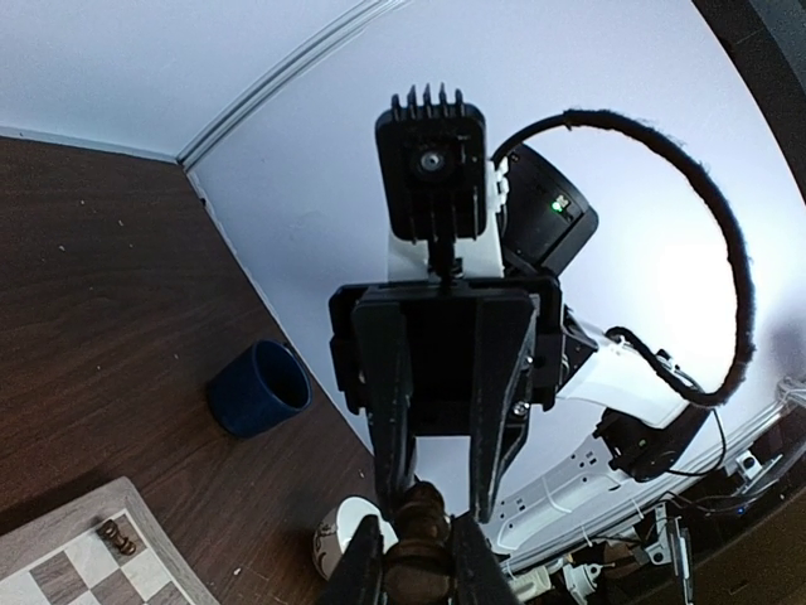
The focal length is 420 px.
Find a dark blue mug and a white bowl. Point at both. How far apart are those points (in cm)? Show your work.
Dark blue mug: pixel (261, 390), depth ≈ 39.4 cm
White bowl: pixel (336, 528), depth ≈ 38.6 cm
Offset across the image ≈ 15.8 cm
Depth offset = 39.4 - 38.6 = 0.8 cm
Distance = √(offset across the image² + depth offset²) = √(15.8² + 0.8²) = 15.8 cm
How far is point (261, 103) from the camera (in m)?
0.658
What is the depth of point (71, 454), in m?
0.240
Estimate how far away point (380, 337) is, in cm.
14.9
